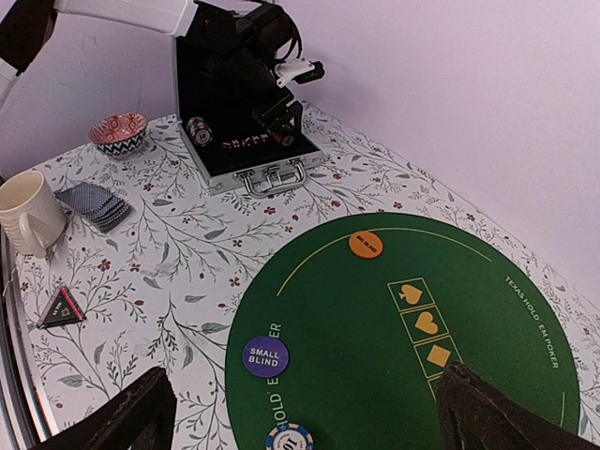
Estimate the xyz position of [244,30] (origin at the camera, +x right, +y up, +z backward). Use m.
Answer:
(-0.076, 0.256, -0.368)

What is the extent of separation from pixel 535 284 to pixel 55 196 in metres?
0.775

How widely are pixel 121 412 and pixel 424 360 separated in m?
0.336

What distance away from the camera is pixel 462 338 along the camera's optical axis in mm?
344

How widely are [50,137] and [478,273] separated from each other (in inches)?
34.32

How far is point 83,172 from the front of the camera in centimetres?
48.8

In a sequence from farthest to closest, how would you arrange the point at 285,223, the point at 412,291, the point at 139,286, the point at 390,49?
the point at 390,49 > the point at 285,223 > the point at 412,291 > the point at 139,286

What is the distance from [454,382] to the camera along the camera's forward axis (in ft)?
0.279

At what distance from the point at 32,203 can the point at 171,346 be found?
266 millimetres

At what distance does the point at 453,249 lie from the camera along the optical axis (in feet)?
1.490

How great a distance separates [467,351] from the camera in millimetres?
332

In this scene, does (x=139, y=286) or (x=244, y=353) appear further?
(x=139, y=286)

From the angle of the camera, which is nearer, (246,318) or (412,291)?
(246,318)

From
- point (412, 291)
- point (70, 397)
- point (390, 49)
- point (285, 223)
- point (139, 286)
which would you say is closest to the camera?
point (70, 397)

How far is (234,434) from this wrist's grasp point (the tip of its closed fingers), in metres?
0.222

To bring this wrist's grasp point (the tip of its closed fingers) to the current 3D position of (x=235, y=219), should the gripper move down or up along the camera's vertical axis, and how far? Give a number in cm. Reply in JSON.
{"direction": "up", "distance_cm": 5.7}

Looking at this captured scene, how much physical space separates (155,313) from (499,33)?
62.6cm

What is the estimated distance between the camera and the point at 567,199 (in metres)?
0.394

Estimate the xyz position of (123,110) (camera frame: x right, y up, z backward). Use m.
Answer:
(-0.416, 0.264, -0.635)

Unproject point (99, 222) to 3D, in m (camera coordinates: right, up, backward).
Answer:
(-0.280, 0.001, -0.384)

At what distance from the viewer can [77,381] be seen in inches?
9.91

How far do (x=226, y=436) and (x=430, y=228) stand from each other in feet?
1.347

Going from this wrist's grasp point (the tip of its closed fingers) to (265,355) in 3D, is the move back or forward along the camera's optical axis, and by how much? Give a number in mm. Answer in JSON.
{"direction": "forward", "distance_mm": 216}

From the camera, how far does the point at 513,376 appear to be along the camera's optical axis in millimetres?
307

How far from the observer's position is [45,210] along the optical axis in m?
0.342

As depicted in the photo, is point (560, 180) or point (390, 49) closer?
point (560, 180)

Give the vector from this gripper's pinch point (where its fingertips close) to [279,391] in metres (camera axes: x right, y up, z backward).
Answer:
(-0.023, -0.114, -0.193)
